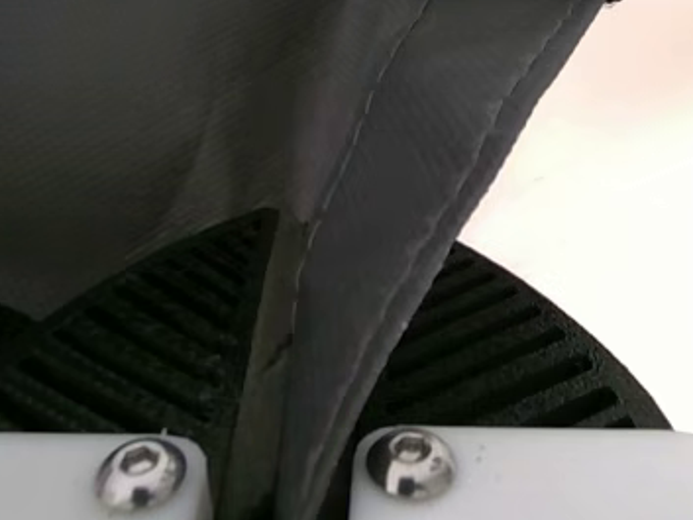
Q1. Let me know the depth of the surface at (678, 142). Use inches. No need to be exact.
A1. 17 inches

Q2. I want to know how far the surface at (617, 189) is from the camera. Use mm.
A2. 409 millimetres

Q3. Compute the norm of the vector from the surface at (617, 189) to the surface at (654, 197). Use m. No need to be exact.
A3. 0.03 metres

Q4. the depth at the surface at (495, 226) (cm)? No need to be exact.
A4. 37 centimetres

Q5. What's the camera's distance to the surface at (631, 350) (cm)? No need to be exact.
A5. 41 centimetres

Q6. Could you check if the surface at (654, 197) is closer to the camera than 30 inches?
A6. yes

